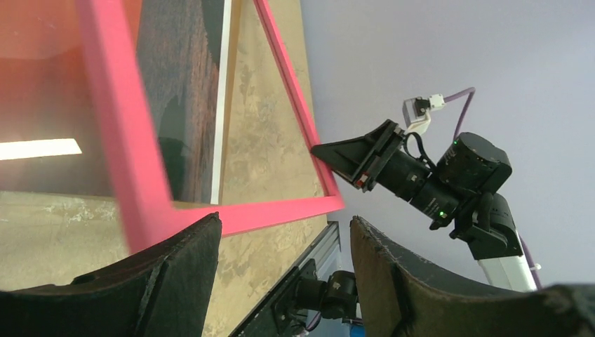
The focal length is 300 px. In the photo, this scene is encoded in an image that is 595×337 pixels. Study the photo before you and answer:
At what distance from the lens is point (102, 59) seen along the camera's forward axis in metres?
0.169

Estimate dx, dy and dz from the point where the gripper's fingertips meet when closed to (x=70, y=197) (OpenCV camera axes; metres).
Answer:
(-0.206, 0.000, 0.127)

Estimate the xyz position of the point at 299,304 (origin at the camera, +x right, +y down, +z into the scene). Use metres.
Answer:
(-0.005, 0.283, 0.639)

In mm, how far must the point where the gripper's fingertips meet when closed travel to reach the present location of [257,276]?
428

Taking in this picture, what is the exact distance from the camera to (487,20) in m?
0.654

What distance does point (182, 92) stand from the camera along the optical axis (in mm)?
396

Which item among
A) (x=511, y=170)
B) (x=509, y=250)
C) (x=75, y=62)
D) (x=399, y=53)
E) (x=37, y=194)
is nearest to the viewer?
(x=37, y=194)

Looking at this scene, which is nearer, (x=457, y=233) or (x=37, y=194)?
(x=37, y=194)

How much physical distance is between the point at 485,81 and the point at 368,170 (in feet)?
1.531

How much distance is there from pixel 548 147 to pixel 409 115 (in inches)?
17.61

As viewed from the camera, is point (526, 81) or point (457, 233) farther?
point (526, 81)

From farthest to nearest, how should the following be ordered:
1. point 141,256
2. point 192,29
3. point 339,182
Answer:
point 339,182
point 192,29
point 141,256

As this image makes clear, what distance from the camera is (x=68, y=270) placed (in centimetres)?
27.1

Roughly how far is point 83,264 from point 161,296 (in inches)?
10.58

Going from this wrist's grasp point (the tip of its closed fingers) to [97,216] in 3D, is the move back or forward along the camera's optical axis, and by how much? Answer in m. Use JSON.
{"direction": "forward", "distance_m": 0.148}

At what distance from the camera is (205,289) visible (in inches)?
4.80

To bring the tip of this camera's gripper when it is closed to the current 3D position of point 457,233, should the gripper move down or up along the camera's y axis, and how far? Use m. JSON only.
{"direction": "down", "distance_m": 0.056}

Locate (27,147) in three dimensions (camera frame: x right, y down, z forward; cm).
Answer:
(-22.9, -2.0, 24.9)

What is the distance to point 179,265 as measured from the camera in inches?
3.72

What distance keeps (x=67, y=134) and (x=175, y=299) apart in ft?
0.869

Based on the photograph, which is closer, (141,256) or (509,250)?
(141,256)

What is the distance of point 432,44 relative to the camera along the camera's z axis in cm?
70.8

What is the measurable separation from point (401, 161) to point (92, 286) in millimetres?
389

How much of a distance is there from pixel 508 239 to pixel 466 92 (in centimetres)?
42.5

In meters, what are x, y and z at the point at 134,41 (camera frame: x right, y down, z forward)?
(-0.190, -0.146, 0.338)

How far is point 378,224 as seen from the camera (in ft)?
2.836

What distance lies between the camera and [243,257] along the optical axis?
0.505 meters
